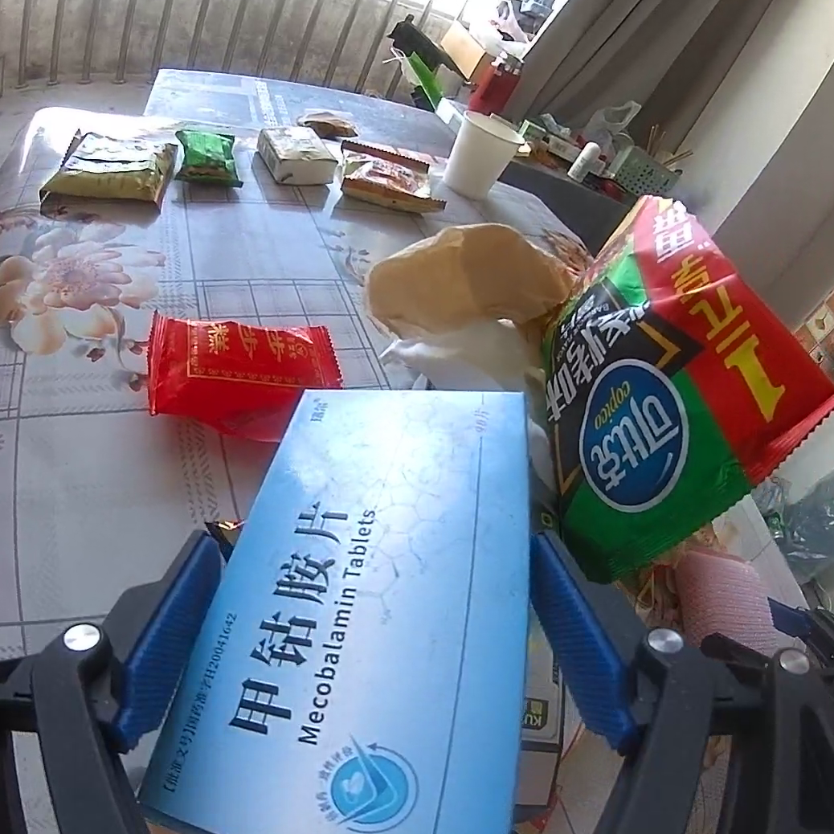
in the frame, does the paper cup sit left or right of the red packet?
Right
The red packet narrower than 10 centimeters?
Yes
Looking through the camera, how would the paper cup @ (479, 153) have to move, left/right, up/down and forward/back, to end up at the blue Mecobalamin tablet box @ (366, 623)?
Left by 11.8 centimeters, down by 31.8 centimeters, back by 36.3 centimeters
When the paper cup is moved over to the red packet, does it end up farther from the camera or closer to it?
Closer
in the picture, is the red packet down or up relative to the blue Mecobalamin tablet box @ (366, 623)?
Up
